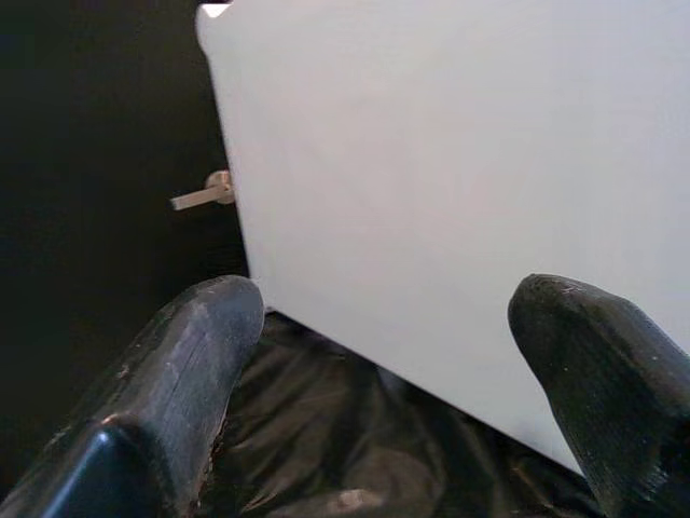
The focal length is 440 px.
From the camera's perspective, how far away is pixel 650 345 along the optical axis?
6.6cm

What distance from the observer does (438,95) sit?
0.285 m

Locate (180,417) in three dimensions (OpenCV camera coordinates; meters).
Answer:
(-0.025, 0.024, 0.065)

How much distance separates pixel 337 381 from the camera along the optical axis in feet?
1.384

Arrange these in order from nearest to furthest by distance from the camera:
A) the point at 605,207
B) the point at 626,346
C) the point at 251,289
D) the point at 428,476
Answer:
the point at 626,346
the point at 251,289
the point at 605,207
the point at 428,476

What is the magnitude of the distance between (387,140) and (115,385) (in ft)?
0.987

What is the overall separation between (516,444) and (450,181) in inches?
7.54

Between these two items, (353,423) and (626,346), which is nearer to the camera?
(626,346)

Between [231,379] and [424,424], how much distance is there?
11.44 inches

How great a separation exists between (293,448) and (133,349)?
313mm

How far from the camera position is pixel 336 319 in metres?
0.484

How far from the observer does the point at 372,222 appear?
0.379m

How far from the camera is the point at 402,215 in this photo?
345mm

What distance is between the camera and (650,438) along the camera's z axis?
0.201 feet

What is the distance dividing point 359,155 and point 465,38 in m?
0.132

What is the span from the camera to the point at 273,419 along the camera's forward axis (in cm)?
38.7

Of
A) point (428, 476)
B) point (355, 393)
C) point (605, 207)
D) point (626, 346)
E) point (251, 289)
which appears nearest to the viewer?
point (626, 346)

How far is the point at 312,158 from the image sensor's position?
0.429 metres

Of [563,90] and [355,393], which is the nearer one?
[563,90]

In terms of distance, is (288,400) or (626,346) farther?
(288,400)

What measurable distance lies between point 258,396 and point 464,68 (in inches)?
13.21

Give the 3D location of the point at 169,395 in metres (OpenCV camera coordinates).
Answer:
(-0.026, 0.020, 0.063)

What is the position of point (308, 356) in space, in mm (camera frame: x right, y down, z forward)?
(-44, 109, 478)
